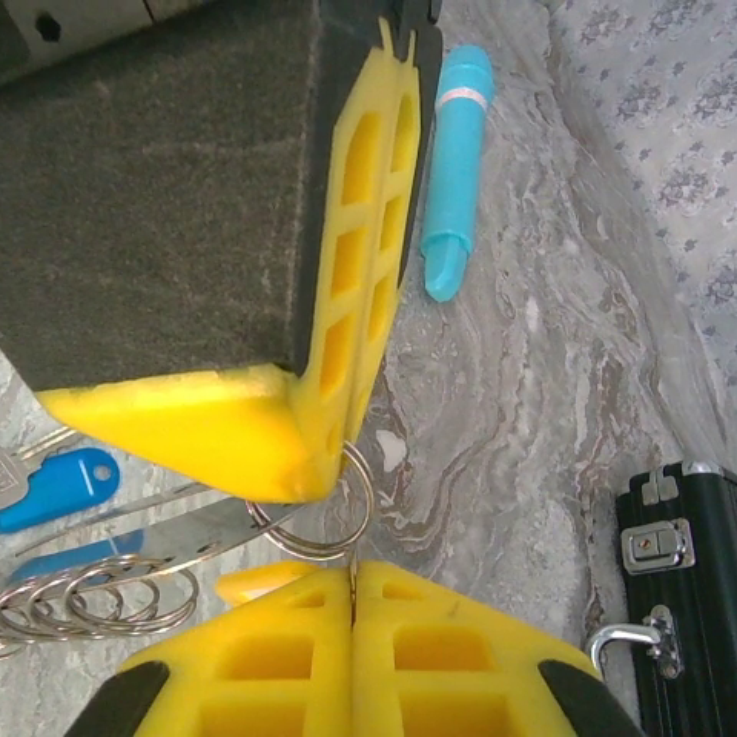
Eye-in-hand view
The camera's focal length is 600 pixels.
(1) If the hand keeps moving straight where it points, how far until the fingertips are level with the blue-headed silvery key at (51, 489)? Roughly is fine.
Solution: about 10 centimeters
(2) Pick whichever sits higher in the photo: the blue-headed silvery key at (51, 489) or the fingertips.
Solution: the blue-headed silvery key at (51, 489)
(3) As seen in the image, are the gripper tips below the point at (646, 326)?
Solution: yes
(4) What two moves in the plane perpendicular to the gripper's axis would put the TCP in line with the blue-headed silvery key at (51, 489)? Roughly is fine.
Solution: 10 centimeters left; 5 centimeters down
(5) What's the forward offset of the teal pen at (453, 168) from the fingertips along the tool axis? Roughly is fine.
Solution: about 34 centimeters
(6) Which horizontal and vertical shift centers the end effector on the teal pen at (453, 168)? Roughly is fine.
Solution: 7 centimeters right; 2 centimeters up
